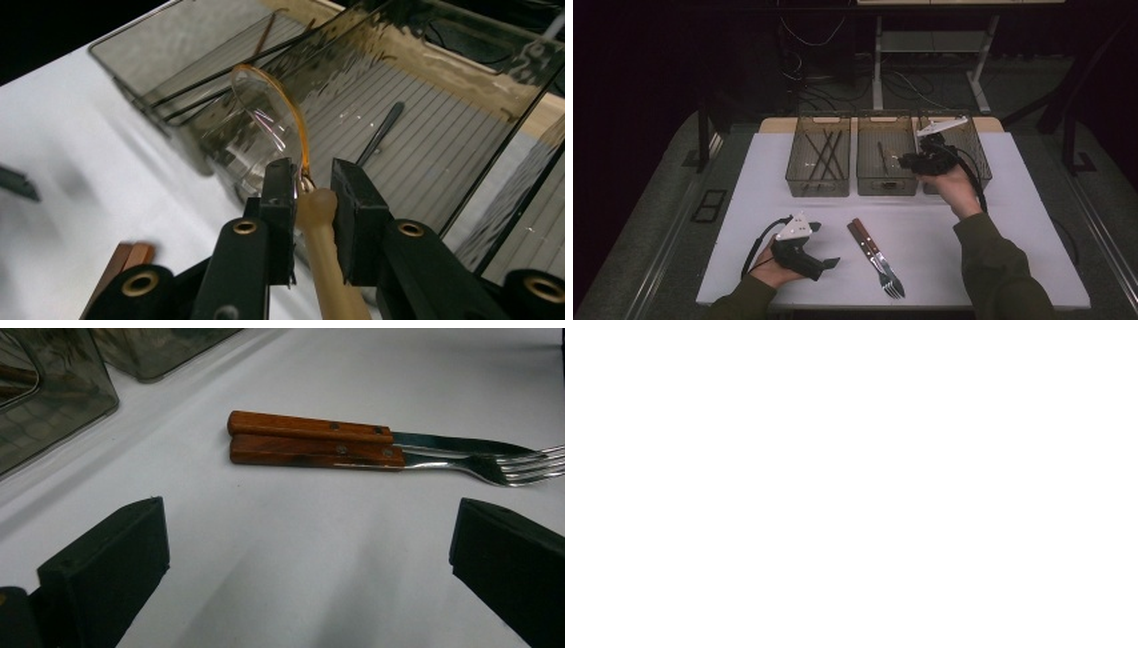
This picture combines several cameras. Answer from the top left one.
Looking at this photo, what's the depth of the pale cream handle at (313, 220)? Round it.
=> 3 inches
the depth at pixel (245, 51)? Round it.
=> 15 inches
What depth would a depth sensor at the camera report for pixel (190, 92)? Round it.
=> 13 inches
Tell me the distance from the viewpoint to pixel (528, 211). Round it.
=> 9 inches
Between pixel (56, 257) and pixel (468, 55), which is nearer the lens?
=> Pixel (56, 257)
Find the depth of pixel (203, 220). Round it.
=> 10 inches
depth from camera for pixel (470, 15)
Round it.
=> 10 inches
